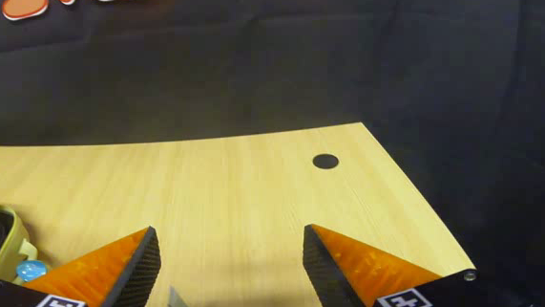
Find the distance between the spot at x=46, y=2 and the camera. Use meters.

Around 0.403 m.

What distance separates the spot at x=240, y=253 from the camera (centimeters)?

About 42.6 cm.

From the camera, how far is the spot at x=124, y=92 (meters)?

It's roughly 0.580 m from the lens.

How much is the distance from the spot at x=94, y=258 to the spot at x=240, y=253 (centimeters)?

That's roughly 33.1 cm.

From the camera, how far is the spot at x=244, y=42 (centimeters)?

Estimated at 54.1 cm.

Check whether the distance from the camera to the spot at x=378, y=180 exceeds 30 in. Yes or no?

no

